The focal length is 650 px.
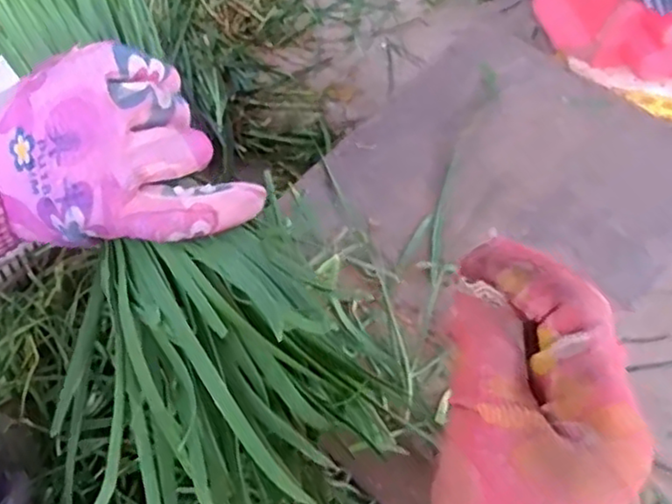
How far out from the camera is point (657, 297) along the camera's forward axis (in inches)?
34.03

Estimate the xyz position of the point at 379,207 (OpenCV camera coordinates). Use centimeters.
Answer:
(3.5, -4.1, 61.0)

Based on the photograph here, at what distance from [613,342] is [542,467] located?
0.05 m

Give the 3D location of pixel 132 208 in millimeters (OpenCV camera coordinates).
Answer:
(-88, -19, 272)

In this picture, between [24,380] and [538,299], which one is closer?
[538,299]

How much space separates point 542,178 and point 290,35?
499 mm

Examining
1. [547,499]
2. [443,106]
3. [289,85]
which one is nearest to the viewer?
[547,499]

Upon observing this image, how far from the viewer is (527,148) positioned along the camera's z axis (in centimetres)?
66.7

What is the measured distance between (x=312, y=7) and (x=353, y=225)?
22.36 inches

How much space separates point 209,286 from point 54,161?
0.09 meters

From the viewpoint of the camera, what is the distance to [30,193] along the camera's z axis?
0.897 feet

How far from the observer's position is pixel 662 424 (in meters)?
0.80

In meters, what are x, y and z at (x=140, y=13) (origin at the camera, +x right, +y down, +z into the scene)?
(-0.109, -0.132, 0.345)

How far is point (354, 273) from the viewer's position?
0.57 metres

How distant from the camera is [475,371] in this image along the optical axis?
243 millimetres

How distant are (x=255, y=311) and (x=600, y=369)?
0.435 feet

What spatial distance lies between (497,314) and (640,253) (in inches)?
16.64

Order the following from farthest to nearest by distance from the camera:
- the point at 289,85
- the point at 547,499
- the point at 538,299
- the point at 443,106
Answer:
the point at 289,85 → the point at 443,106 → the point at 538,299 → the point at 547,499

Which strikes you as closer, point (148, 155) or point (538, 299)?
point (538, 299)

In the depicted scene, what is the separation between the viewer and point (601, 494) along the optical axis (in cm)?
22.5

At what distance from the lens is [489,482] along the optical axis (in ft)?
0.74

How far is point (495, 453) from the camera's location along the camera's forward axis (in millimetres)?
227

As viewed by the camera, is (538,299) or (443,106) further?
(443,106)
